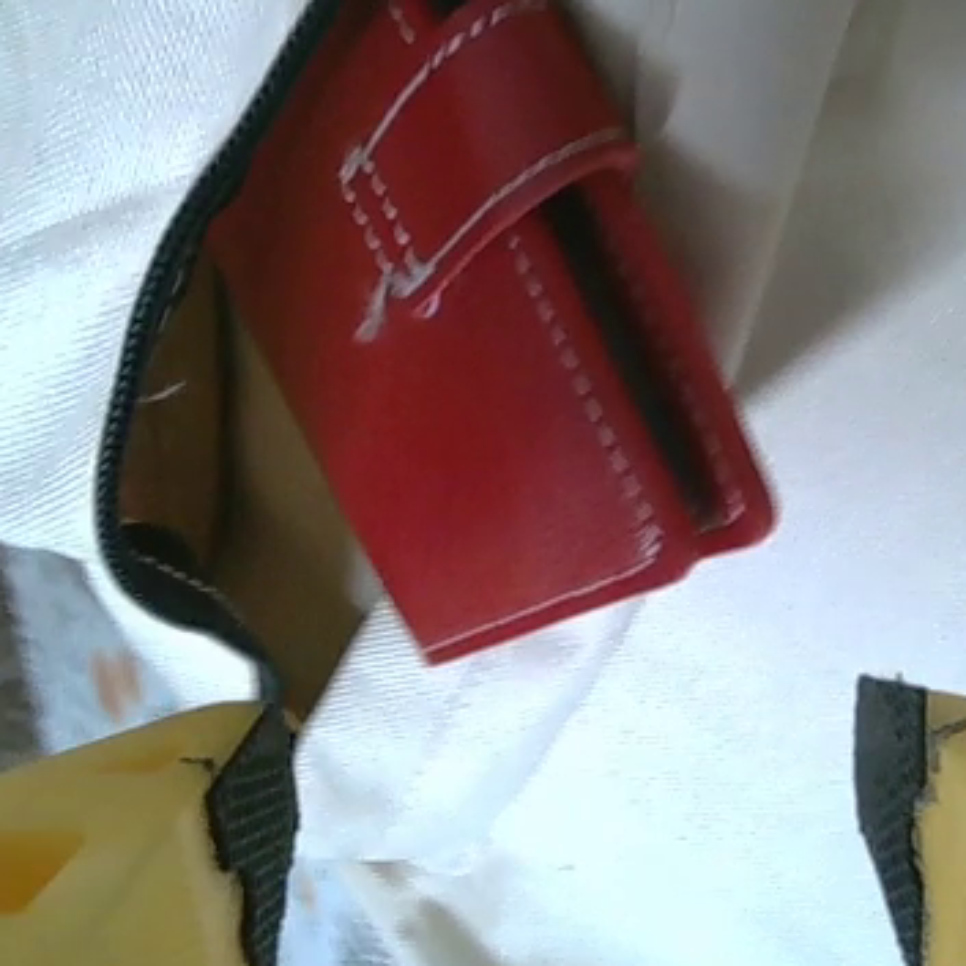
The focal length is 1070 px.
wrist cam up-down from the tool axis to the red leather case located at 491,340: Up by 1.9 centimetres
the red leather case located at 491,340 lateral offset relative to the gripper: Left by 0.9 centimetres
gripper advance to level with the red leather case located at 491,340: 4.2 centimetres
